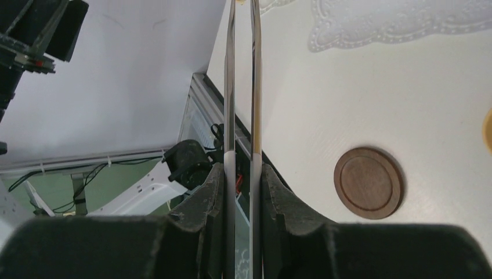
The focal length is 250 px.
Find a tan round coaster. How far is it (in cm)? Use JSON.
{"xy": [368, 175], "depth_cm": 30.6}
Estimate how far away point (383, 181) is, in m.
0.291
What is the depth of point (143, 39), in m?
0.586
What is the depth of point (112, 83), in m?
0.621
